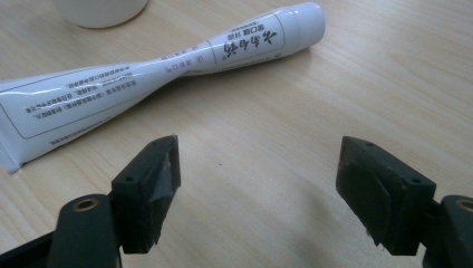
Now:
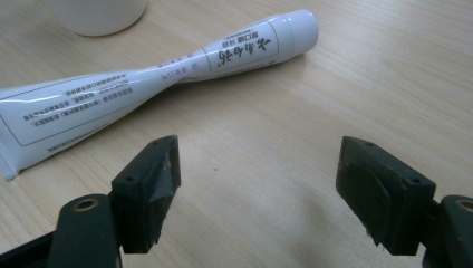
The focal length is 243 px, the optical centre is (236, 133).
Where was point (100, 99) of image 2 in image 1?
[104, 92]
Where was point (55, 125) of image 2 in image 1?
[57, 118]
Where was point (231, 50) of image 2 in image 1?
[236, 43]
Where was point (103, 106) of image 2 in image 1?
[106, 99]
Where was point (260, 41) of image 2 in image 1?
[266, 34]
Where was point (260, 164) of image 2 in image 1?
[265, 159]
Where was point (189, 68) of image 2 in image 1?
[193, 61]
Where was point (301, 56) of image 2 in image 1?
[307, 50]
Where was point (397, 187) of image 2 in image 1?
on the gripper
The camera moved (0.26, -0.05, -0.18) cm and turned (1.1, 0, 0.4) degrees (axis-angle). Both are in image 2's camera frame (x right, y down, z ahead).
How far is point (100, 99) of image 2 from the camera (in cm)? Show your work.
Same point in image 1: (104, 92)
Lens distortion: small
With the camera's turn undone = (104, 92) rotated by (-1.1, 0, -0.4) degrees = (104, 98)
Disparity in x = 104 − 100 = 4 px, too small to triangulate
Depth ≈ 12.4 cm
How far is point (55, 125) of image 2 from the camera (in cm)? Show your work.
Same point in image 1: (57, 118)
Lens distortion: small
With the camera's turn undone = (57, 118) rotated by (-1.1, 0, -0.4) degrees = (57, 124)
Disparity in x = 57 − 55 = 2 px, too small to triangulate
Depth ≈ 12.4 cm
